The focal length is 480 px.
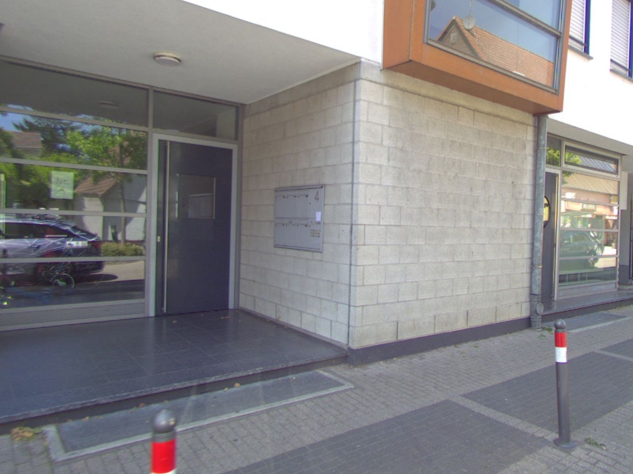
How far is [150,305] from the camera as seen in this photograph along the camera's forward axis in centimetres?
635

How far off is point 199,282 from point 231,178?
1.44 meters

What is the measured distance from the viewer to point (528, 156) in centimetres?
637

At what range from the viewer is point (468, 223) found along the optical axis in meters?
5.70

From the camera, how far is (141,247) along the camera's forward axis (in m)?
6.20

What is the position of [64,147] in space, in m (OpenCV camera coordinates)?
(-6.06, -2.10, 12.23)

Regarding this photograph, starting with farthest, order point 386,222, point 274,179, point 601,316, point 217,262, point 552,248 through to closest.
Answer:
point 552,248 → point 601,316 → point 217,262 → point 274,179 → point 386,222

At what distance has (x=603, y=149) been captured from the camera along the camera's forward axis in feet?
29.3

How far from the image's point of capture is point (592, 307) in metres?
7.89

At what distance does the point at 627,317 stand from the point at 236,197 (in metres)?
6.54

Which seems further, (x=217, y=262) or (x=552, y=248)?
(x=552, y=248)

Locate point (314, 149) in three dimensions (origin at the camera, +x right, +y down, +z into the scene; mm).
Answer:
(-23, -959, 5434)

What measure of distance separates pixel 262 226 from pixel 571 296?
5.86 metres

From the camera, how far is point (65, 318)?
5.81 metres

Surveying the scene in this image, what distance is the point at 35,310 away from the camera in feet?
18.6

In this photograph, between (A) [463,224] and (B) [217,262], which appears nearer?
(A) [463,224]

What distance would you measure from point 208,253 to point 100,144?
21.2 feet

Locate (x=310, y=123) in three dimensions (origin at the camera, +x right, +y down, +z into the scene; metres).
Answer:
(-0.06, -1.25, 5.50)

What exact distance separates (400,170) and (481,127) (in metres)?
1.51

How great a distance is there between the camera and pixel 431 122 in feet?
17.3

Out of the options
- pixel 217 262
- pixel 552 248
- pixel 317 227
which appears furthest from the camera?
pixel 552 248

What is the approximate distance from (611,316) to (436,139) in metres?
4.67
